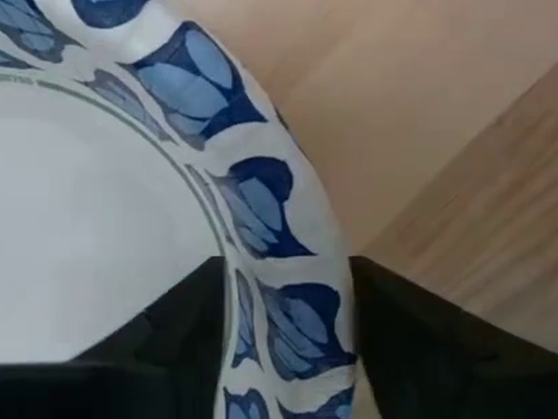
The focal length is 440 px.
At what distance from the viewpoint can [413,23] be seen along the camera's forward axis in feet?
0.354

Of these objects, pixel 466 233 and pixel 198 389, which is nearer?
pixel 198 389

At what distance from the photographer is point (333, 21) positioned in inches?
4.20

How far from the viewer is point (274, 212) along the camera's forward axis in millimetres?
88

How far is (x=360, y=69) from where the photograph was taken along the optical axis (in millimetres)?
111

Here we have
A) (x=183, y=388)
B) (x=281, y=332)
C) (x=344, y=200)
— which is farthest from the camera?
(x=344, y=200)

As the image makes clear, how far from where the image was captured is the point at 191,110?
83 mm

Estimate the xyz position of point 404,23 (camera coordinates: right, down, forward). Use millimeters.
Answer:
(30, -45, 108)

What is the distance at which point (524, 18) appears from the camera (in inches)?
4.29

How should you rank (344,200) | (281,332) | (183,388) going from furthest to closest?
(344,200) → (281,332) → (183,388)

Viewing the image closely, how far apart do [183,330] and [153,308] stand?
0.036 feet

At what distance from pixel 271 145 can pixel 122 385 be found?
0.054 meters

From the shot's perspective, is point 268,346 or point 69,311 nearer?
point 268,346

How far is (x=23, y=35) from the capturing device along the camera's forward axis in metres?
0.089

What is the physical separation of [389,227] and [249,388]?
0.187 ft

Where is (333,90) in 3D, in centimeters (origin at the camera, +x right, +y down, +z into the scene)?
(1.4, -3.0, 11.2)

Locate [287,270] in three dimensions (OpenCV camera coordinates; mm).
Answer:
(2, 13, 92)

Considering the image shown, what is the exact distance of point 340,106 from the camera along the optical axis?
0.113 m

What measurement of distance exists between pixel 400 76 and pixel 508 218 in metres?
0.051

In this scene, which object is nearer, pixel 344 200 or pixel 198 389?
pixel 198 389

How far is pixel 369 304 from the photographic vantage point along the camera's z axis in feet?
0.302

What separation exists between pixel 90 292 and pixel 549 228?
13.1 centimetres
